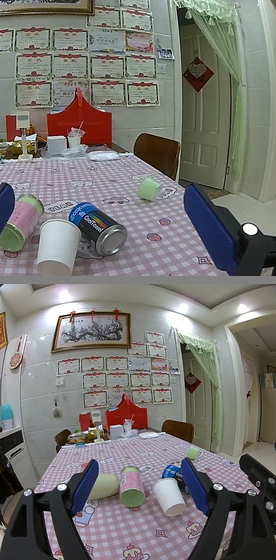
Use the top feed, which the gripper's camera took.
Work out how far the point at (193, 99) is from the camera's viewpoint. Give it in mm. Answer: 2515 mm
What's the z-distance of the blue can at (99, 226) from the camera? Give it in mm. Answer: 328 mm
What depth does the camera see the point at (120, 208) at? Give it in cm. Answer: 51.6 cm
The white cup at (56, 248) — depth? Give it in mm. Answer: 267 mm
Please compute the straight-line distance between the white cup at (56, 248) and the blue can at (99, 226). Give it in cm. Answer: 8.3 cm
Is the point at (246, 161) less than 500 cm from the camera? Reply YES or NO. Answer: YES
